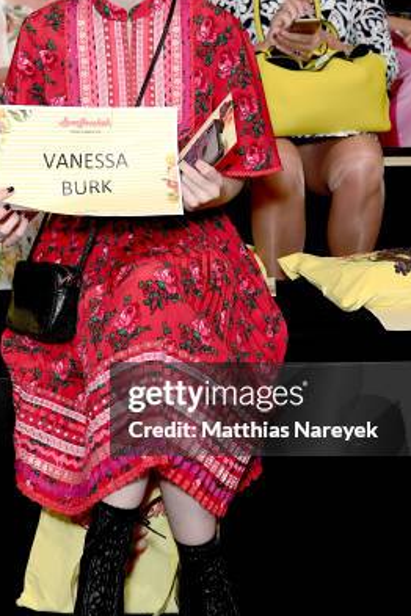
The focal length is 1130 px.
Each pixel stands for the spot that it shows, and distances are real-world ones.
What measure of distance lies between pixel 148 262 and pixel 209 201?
161 millimetres

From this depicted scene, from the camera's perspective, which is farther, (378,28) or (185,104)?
(378,28)

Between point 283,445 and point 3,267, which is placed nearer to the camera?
point 283,445

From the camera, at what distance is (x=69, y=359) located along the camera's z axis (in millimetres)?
2083

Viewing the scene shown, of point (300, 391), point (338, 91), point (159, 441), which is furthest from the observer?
point (338, 91)

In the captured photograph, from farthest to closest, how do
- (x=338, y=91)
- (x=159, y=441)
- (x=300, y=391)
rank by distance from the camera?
(x=338, y=91)
(x=300, y=391)
(x=159, y=441)

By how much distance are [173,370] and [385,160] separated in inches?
68.9

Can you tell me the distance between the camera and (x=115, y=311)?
198cm

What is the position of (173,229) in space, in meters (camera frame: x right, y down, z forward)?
(-0.06, -0.15, 2.16)

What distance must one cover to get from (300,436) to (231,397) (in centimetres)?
40

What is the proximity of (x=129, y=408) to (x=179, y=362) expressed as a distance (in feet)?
0.38

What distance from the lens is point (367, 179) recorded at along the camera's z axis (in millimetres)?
3083

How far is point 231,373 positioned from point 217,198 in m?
0.33

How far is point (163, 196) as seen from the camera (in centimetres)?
196

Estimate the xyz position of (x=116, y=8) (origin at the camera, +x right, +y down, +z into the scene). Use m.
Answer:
(-0.17, -0.58, 2.18)

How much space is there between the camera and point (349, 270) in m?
2.50

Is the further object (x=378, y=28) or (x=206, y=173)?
(x=378, y=28)

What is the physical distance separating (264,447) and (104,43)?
0.88 metres

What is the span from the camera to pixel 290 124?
3061 millimetres

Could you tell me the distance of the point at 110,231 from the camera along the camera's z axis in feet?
7.05

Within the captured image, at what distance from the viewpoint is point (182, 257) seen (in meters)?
2.07

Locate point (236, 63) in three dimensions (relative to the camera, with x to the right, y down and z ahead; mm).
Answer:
(61, -486, 2229)

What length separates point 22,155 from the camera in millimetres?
1957
